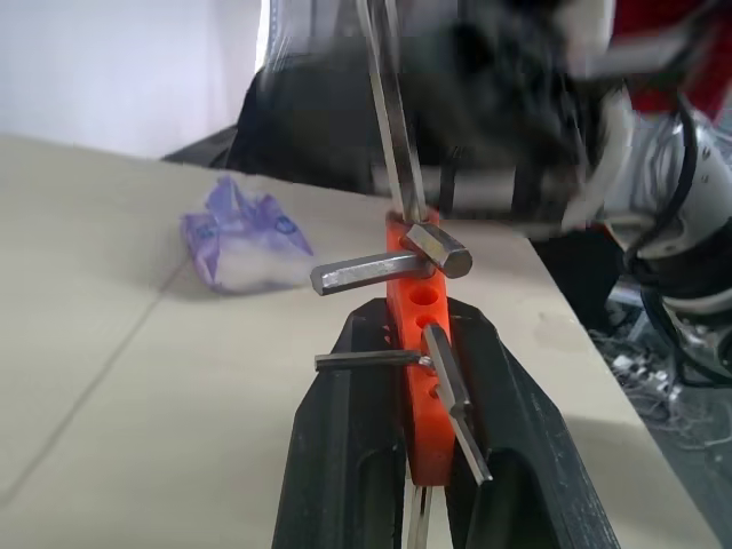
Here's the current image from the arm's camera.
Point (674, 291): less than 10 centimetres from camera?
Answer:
no
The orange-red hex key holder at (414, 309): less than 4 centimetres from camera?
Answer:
no
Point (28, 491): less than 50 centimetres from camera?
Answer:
yes
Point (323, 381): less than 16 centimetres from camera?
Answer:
yes
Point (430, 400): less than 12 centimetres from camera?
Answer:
yes
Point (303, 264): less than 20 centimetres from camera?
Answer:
no
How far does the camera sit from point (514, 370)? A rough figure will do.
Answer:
Relative to the camera, point (514, 370) sits at a depth of 7 centimetres.
